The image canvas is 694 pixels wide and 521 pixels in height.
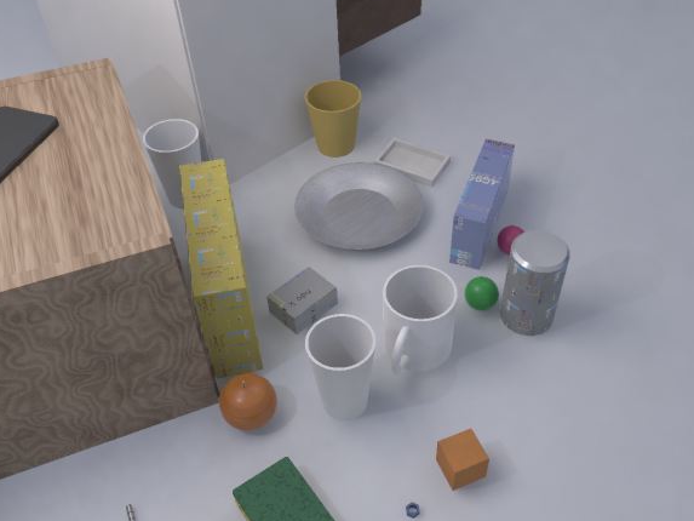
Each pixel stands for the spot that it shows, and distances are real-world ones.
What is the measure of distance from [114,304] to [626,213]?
27.81 inches

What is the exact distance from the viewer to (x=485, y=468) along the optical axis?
2.444 ft

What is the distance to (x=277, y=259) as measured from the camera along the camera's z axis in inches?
39.04

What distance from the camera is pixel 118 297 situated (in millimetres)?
677

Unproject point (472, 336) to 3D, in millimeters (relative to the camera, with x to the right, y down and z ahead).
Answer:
(153, 92, 890)

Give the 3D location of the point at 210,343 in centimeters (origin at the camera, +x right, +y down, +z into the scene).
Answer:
(-14.9, 9.1, 81.5)

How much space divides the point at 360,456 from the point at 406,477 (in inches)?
2.16

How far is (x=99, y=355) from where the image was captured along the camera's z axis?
2.358ft

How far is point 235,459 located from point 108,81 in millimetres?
437

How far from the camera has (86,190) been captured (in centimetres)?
71.1

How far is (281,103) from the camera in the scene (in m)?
1.09

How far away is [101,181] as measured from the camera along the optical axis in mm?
720

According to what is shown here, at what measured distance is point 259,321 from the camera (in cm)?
92.0

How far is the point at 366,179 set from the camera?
3.552ft

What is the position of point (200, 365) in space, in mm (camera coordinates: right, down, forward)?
(-153, 110, 784)

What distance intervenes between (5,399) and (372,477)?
364mm
